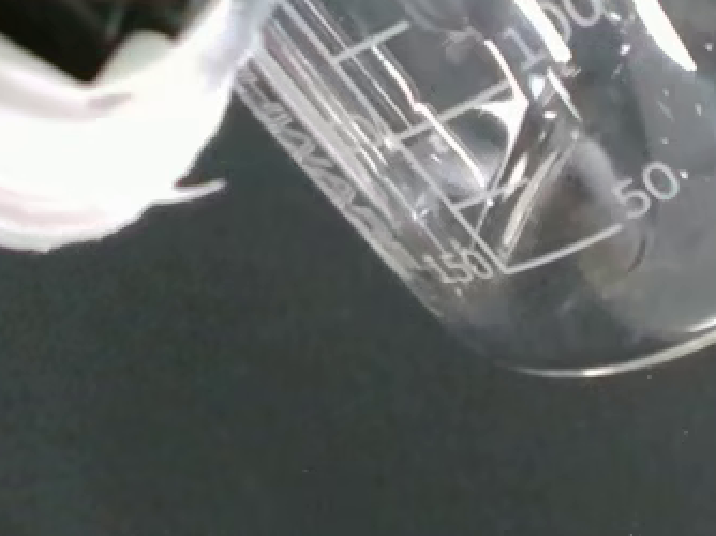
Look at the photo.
distance camera to point (13, 367): 25.5 centimeters.
distance camera to point (54, 528): 25.6 centimeters.
distance camera to point (65, 279): 26.5 centimeters.
distance camera to point (549, 492): 35.6 centimeters.
distance camera to point (155, 399): 27.6 centimeters.
distance camera to point (204, 449): 28.2 centimeters.
